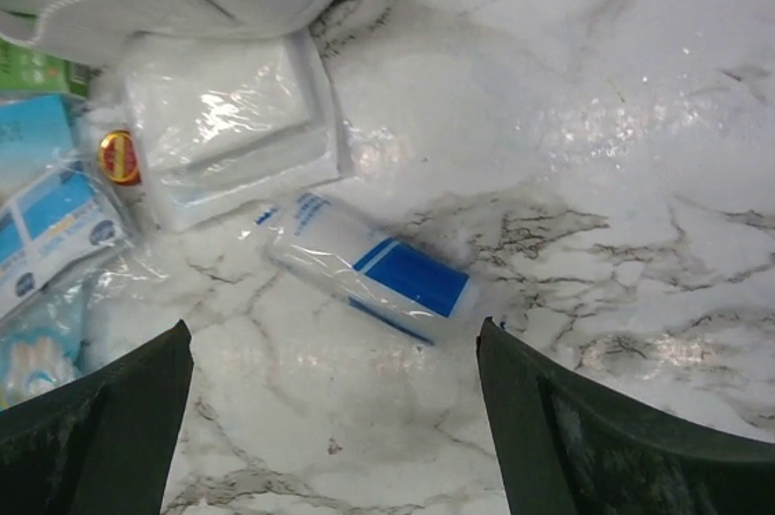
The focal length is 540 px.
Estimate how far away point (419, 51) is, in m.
0.217
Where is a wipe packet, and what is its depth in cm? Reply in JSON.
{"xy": [233, 119], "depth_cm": 22.5}
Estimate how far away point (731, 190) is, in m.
0.193
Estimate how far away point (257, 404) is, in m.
0.261
